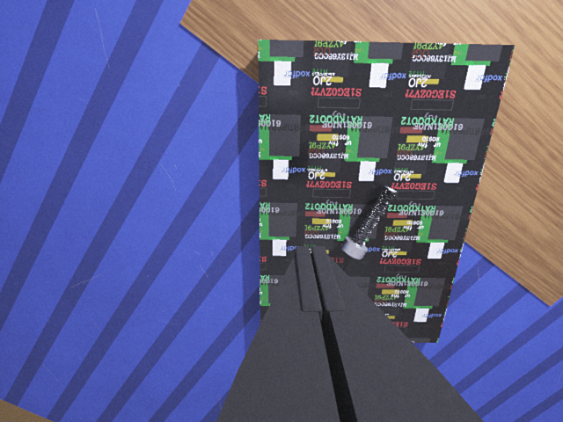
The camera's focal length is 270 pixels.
Question: Robot, how far forward along the gripper's axis is the spot at pixel (56,273) from your fingertips? Report lengths in inches. Round it. Number only.
Answer: 5

Question: Could you say whether the spot at pixel (478,254) or the book at (367,144) is closer to the end effector tips?
Answer: book at (367,144)

Question: How far does the bolt at (367,226) sit from the gripper fingertips? Report lengths in inches. Round it. Number only.
Answer: 4

Question: How far are the fingers' ends from the spot at pixel (313,5)? Report lengths in inches. Round it. Number only.
Answer: 7

Question: Up or down in the image to point at the spot at pixel (56,273)?
Answer: down

Question: Determine the left-right offset of the spot at pixel (56,273) from the fingertips. Report lengths in inches. Round it. Number only. Use signs: + is right.
Answer: -9

